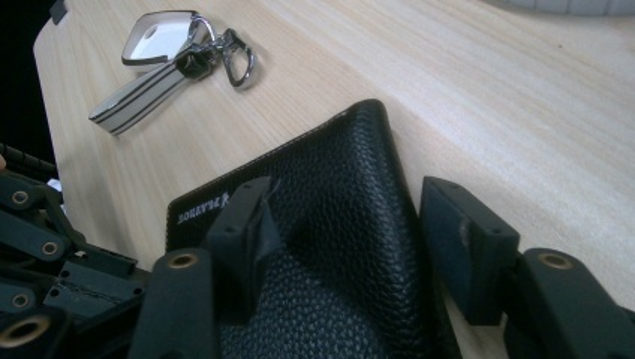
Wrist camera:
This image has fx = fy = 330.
Prompt: Pixel (339,184) or pixel (518,343), farther from camera?
Response: pixel (339,184)

Prompt: Can you tell how far pixel (453,229) is from the camera?
Response: around 7.7 centimeters

Prompt: which is nearer, pixel (78,258) or pixel (207,271)
Response: pixel (207,271)

Prompt: What's nearer the camera in this picture, pixel (497,114) or pixel (456,195)?
Response: pixel (456,195)

Prompt: Give the 3D distance separating pixel (518,343) and pixel (453,229).
Response: around 2.6 centimeters

